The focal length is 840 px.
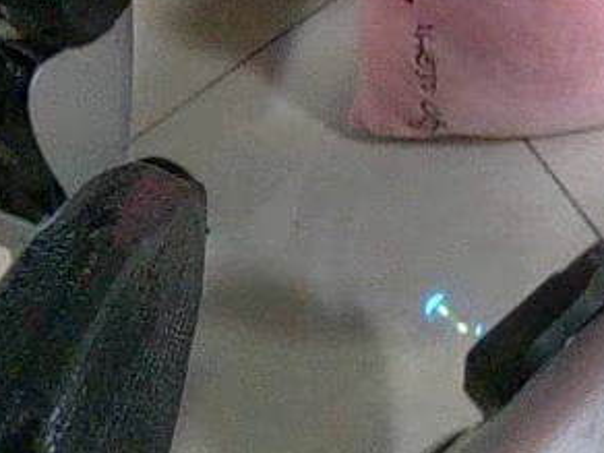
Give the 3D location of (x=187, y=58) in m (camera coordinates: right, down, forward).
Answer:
(-0.090, -0.132, 0.674)

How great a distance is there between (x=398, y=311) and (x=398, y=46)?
0.660ft

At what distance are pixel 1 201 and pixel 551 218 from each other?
356 millimetres

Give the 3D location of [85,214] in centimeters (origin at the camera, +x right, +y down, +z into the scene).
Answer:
(-2.0, -0.1, 8.3)

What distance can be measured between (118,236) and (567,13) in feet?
1.283

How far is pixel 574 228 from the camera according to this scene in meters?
0.585

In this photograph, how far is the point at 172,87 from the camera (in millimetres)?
673

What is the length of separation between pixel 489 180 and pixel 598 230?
0.086 m

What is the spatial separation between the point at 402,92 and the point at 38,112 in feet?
0.734

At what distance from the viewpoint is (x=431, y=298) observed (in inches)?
23.86

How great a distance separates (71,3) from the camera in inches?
15.33

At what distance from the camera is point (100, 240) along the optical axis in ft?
0.261

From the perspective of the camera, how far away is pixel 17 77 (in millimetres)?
422

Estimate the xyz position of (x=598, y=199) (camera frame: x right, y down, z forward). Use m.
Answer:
(0.211, -0.018, 0.581)

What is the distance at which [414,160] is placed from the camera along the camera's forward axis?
61.9 centimetres

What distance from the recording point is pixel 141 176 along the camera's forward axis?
0.297ft

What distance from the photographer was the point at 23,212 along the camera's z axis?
0.499 m

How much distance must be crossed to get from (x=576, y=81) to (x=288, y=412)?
30.7 cm
